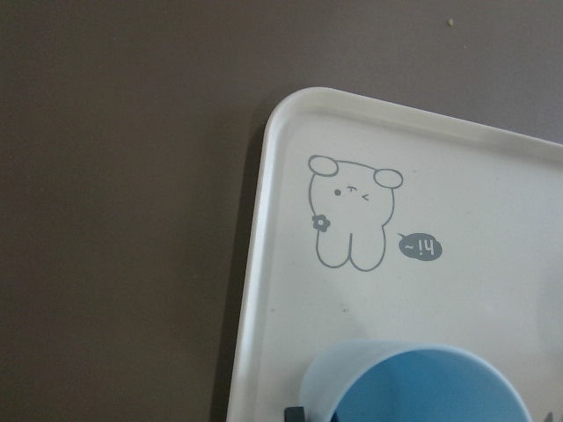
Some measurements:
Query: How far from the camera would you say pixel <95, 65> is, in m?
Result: about 0.215 metres
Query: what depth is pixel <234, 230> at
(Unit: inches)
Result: about 8.6 inches
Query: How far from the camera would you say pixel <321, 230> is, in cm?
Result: about 22.9 centimetres
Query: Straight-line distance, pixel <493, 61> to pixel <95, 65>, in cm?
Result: about 25.5 centimetres
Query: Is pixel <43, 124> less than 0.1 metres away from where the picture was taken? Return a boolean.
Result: false
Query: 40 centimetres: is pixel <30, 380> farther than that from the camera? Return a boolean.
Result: false
